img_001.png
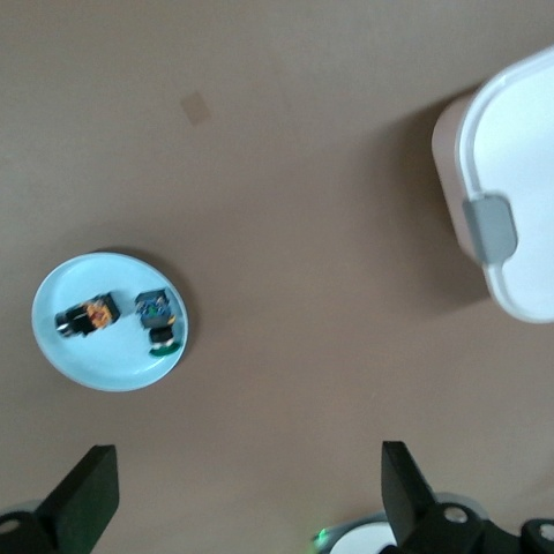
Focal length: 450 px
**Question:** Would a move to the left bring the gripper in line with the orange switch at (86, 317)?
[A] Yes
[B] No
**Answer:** [A]

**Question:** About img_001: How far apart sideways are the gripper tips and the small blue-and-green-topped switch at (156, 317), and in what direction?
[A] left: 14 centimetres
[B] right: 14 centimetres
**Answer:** [A]

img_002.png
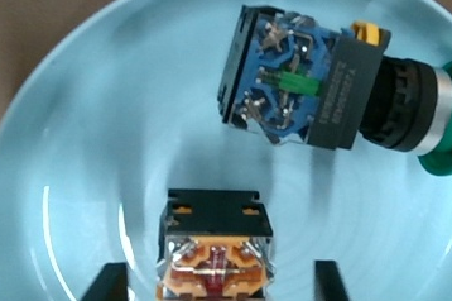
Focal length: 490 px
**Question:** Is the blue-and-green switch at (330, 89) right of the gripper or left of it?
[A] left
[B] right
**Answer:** [B]

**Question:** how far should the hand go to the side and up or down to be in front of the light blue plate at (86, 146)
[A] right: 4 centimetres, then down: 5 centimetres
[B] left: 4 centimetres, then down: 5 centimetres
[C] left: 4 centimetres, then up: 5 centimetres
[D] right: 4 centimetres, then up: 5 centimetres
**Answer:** [C]

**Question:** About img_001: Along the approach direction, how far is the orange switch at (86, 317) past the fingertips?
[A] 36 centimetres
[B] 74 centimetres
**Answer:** [A]

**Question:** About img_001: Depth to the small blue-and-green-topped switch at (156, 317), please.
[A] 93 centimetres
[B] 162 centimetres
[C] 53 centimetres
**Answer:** [C]

